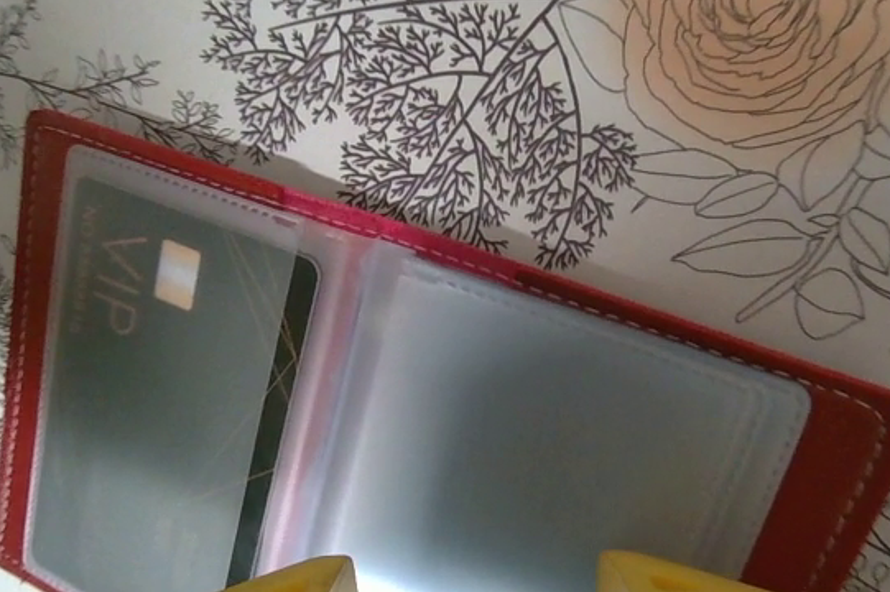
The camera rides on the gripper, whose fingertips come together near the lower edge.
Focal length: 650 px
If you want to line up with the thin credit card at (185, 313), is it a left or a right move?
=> Left.
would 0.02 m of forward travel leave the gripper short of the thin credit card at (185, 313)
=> Yes.
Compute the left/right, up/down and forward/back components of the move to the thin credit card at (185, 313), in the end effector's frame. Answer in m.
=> 0.055 m left, 0.024 m up and 0.044 m forward.
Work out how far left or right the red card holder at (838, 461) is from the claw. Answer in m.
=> 0.051 m right.
